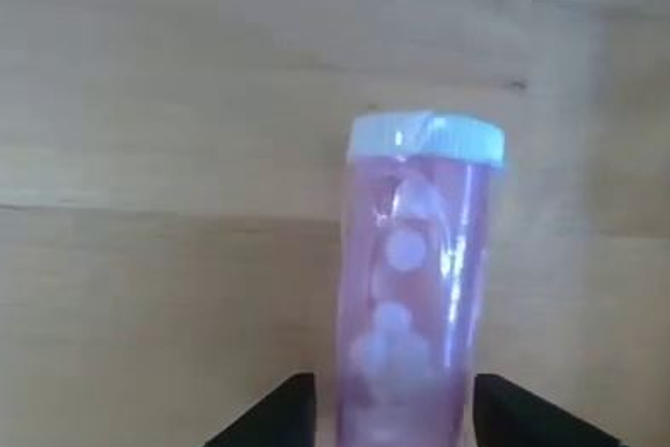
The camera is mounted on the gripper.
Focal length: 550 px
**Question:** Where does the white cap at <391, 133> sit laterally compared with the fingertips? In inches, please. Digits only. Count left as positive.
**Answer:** 0.2

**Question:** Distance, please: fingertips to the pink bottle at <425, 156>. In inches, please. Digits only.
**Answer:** 1.8

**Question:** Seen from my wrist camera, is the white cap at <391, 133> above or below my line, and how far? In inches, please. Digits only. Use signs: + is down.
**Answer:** -1.9

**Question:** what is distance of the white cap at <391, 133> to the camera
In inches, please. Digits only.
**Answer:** 3.5

